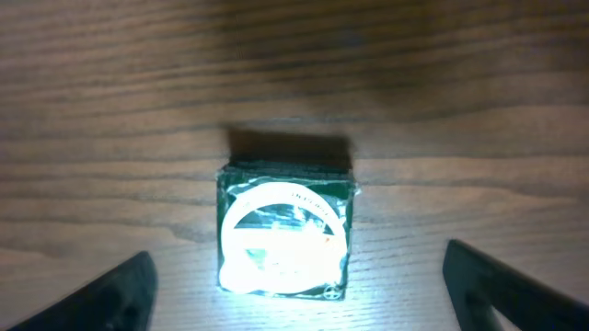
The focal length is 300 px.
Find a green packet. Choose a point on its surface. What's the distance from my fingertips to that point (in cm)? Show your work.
Where the fingertips would meet: pixel (291, 273), depth ≈ 9.5 cm
Green packet: pixel (282, 200), depth ≈ 13.2 cm
Ahead = object depth − fingertip depth = 13.2 − 9.5 = 3.7 cm
Right of the fingertips ≈ -0.4 cm
Down from the fingertips ≈ -1.9 cm
Straight-line distance = √(ahead² + right² + down²) = √(3.7² + (-0.4)² + (-1.9)²) = 4.2 cm
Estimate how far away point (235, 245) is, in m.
0.14
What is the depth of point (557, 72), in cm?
13.8
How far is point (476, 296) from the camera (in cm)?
7.4
